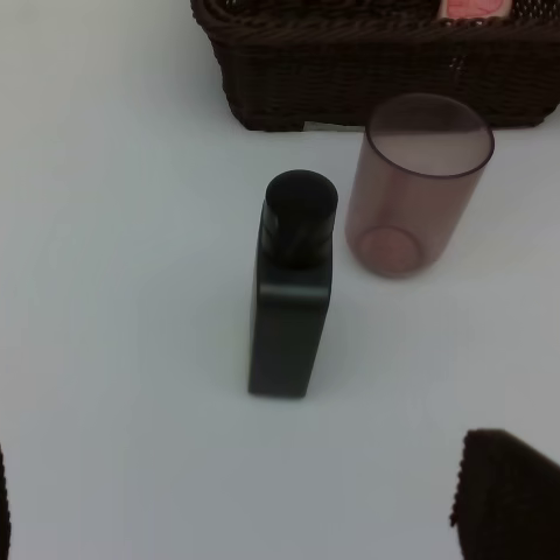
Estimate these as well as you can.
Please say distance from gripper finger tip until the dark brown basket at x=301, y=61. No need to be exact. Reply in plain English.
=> Measured at the fingertips, my distance to the dark brown basket is 367 mm.
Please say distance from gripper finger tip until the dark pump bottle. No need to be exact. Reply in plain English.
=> Measured at the fingertips, my distance to the dark pump bottle is 190 mm.
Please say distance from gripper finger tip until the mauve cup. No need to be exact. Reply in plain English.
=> Measured at the fingertips, my distance to the mauve cup is 319 mm.
